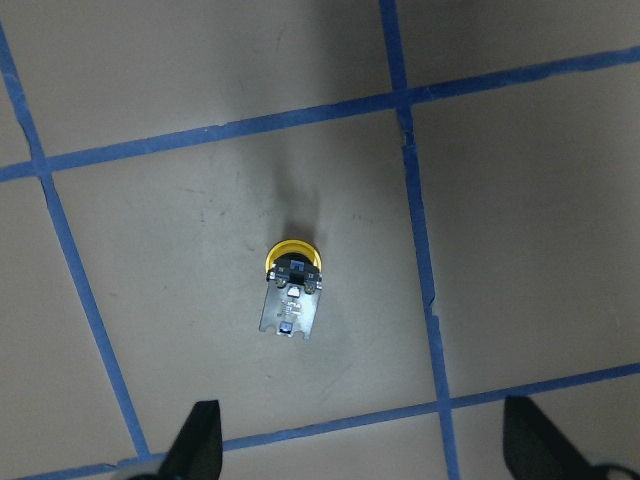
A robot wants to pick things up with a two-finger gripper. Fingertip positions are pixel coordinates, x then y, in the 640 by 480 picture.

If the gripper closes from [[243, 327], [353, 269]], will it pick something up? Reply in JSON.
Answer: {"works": true}

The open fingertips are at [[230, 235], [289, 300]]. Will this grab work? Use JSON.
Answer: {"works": false, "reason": "finger_hits_object"}

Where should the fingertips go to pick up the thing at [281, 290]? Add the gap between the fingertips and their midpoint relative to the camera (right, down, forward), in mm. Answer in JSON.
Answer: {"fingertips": [[250, 279], [332, 295]], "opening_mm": 51, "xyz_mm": [-19, 28, 286]}

